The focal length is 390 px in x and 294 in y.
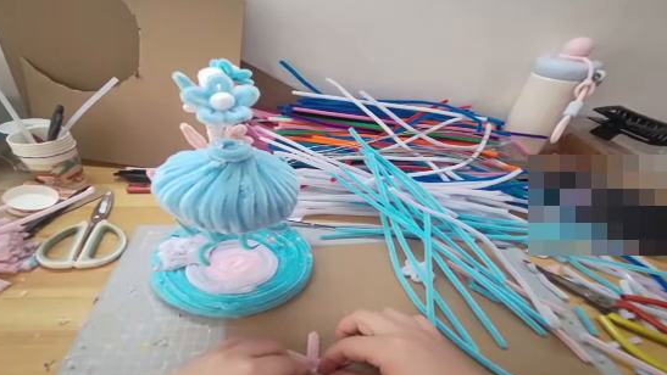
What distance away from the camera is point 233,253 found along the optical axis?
378 millimetres

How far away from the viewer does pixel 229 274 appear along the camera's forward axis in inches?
13.60

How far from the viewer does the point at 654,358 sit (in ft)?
1.135

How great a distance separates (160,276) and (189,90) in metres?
0.245

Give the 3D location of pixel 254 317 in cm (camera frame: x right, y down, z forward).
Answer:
(-7.3, 15.8, 33.8)

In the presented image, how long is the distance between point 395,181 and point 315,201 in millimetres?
107

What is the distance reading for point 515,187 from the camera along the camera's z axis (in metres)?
0.519

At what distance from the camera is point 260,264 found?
0.365 m

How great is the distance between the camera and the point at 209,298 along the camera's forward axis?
1.064ft

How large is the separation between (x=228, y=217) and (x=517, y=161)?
570 millimetres

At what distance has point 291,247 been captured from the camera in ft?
1.286

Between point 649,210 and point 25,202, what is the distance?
0.808 metres

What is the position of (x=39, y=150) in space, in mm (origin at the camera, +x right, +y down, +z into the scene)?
(-358, -60, 439)

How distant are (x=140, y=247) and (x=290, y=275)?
7.14 inches

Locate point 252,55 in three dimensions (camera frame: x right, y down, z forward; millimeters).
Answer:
(-117, -246, 547)

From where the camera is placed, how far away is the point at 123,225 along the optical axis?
0.432 metres

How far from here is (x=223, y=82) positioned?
0.211 metres

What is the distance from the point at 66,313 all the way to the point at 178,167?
0.239m
